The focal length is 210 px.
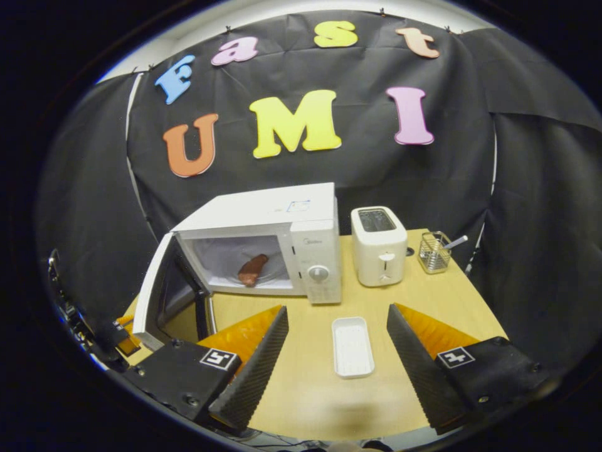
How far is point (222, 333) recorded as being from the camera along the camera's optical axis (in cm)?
9.7

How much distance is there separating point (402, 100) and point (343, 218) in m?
0.663

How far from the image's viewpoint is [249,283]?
0.516m

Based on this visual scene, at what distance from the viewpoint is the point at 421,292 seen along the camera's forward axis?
1.404ft

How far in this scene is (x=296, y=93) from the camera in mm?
680

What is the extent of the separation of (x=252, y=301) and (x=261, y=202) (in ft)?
1.034

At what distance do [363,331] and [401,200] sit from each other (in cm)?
65.4

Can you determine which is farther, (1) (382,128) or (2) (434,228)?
(2) (434,228)

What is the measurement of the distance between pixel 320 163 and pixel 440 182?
54.2 centimetres

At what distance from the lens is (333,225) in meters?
0.365

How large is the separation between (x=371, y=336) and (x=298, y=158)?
29.96 inches

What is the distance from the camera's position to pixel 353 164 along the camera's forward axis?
2.528 ft

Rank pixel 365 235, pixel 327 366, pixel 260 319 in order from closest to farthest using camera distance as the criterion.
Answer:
pixel 260 319
pixel 327 366
pixel 365 235

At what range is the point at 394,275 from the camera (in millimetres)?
465

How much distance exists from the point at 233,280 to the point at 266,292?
11.0cm

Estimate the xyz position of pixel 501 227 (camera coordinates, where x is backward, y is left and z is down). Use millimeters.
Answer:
(-561, -901, 0)

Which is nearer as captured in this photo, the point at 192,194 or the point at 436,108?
the point at 436,108

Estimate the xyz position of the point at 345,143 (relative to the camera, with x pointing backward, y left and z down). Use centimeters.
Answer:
(-74.1, -17.0, -38.4)

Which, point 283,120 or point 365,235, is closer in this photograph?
point 365,235

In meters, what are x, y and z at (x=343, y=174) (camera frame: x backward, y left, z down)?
(-0.797, -0.172, -0.246)

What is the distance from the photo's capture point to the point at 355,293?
0.490 m

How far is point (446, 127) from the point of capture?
23.05 inches

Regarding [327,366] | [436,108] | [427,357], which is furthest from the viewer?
[436,108]
